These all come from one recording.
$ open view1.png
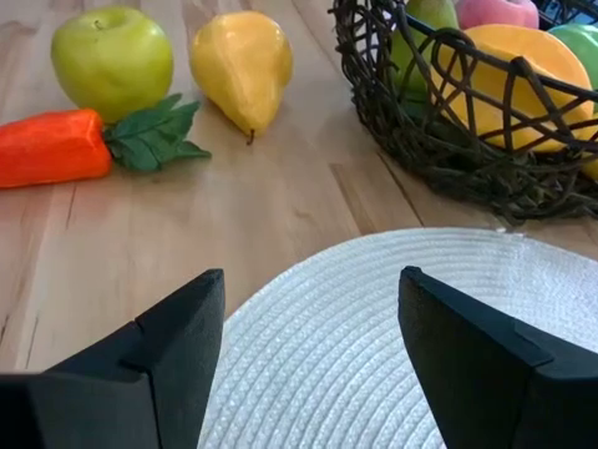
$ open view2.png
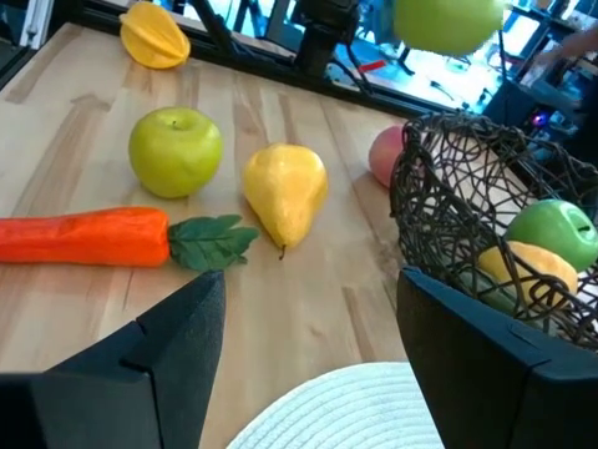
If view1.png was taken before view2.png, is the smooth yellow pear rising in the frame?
No.
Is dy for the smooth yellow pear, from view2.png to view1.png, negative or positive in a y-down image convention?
Negative.
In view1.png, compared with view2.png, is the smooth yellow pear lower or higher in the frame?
Higher.
